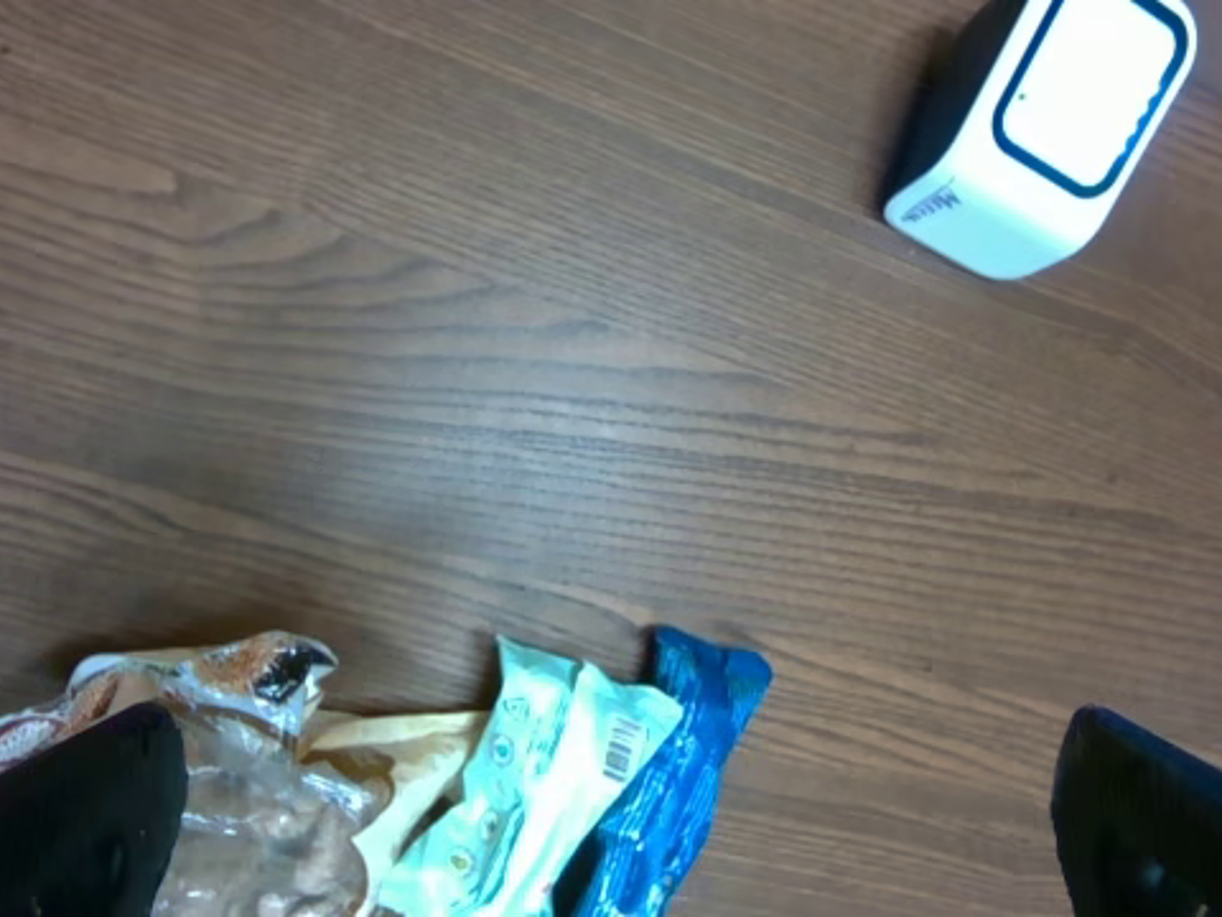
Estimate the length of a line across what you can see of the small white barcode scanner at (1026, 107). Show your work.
Actual size ≈ 10.0 cm
Edge pixels: (947, 63), (1131, 167)
Apparent size = √((1131 − 947)² + (167 − 63)²) = 211 px
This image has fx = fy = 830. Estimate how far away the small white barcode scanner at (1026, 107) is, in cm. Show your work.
Distance from the camera = focal length × actual size ÷ apparent size = 830 × 10.0 ÷ 211 = 39.3 cm
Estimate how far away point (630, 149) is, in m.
0.386
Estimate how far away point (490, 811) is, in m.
0.318
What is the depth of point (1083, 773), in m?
0.083
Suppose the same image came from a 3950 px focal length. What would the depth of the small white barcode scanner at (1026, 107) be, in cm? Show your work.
Distance from the camera = focal length × actual size ÷ apparent size = 3950 × 10.0 ÷ 211 = 187.2 cm
